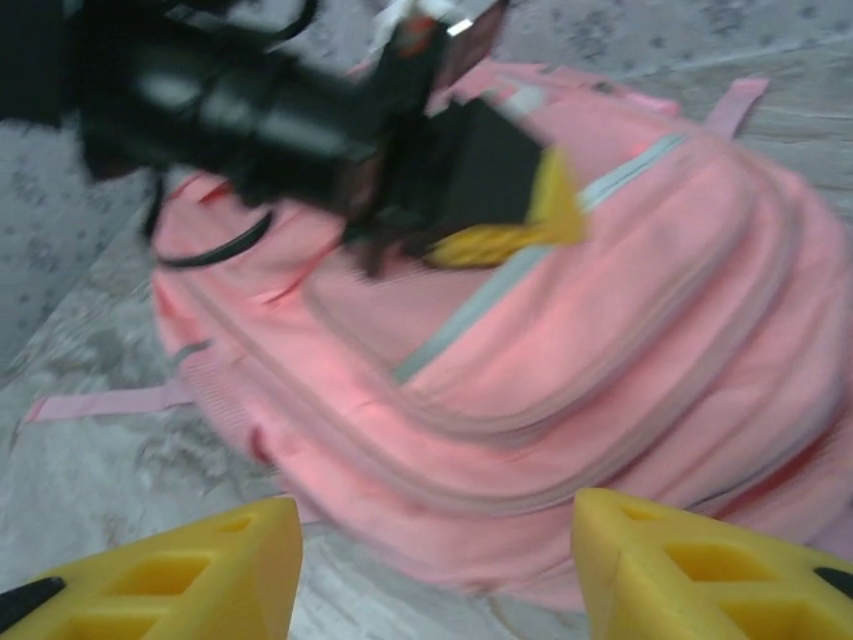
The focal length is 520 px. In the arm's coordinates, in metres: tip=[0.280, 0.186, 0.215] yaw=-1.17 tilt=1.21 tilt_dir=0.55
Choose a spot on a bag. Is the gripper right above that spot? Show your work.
Bag: at (661, 360)
Where the gripper would land: below the image
Offset right in the image ≈ 0.061 m
Offset up in the image ≈ 0.099 m
Image right, in the arm's axes = (cos(yaw), sin(yaw)) = (cos(-1.17), sin(-1.17)) = (0.390, -0.921)
Image up, in the arm's axes = (-sin(yaw), cos(yaw)) = (0.921, 0.390)
Move = offset right × image right + offset up × image up = 0.061 × (0.390, -0.921) + 0.099 × (0.921, 0.390) = (0.115, -0.018) m
Target = tip + move = (0.280, 0.186) + (0.115, -0.018) = (0.395, 0.168) m
Length of the move = √(0.115² + (-0.018)²) = 0.116 m
Lined up (within 0.02 m)? 0.116 ≥ 0.02, so no
